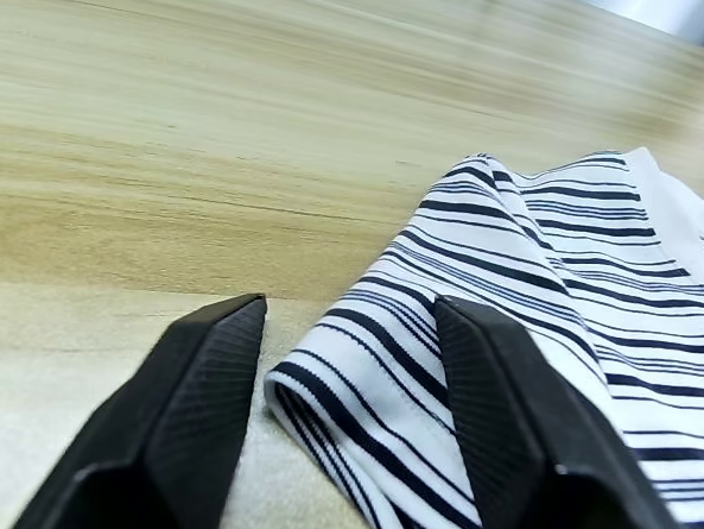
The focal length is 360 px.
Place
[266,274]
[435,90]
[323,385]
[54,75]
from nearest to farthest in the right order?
[323,385]
[266,274]
[54,75]
[435,90]

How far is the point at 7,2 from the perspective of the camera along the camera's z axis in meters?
0.176

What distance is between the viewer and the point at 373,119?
18.3 cm

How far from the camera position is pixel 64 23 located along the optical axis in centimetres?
17.3

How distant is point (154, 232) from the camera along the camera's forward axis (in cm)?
10.8

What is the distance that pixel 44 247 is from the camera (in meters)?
0.096

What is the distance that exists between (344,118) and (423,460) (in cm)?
15.2

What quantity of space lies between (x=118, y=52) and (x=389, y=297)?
0.546ft

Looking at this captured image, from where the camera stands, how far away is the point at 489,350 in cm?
6.5

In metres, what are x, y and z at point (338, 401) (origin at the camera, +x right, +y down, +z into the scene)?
(-0.003, 0.031, 0.081)

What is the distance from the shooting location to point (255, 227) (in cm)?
11.9

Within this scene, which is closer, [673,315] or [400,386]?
[400,386]

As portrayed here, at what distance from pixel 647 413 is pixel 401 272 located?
79 millimetres

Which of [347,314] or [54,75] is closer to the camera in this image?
[347,314]

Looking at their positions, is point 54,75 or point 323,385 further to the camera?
point 54,75

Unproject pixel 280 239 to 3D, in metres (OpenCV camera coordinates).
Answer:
(-0.023, -0.008, 0.118)

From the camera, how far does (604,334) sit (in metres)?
0.115

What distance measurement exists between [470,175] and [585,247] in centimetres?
5.4

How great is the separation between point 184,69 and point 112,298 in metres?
0.126

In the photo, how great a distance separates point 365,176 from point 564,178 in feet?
0.294

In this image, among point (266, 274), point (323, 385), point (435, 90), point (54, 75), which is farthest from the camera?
point (435, 90)

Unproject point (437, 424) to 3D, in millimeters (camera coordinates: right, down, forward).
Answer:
(20, 38, 83)

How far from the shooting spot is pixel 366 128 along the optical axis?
0.577 ft
